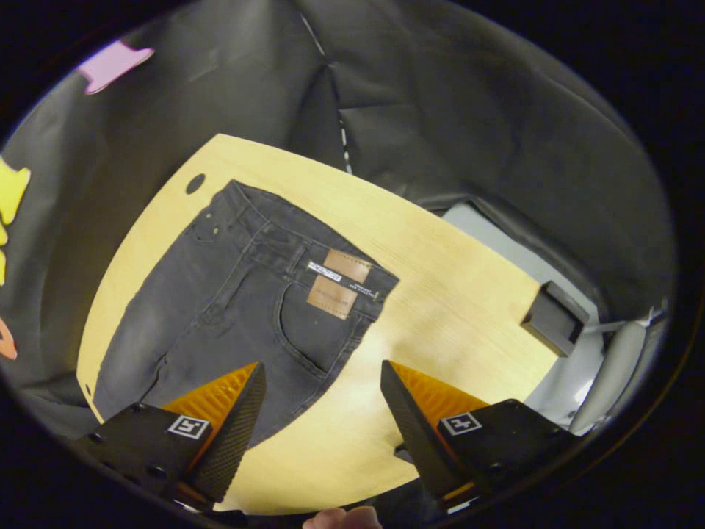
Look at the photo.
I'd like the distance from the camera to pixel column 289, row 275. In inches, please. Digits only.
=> 9.9
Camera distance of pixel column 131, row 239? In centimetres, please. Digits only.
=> 35.2
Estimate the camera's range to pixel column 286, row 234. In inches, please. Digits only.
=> 10.5
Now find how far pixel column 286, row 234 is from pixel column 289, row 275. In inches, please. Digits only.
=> 2.3
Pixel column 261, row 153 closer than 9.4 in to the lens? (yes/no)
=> no
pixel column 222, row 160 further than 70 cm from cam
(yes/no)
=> no
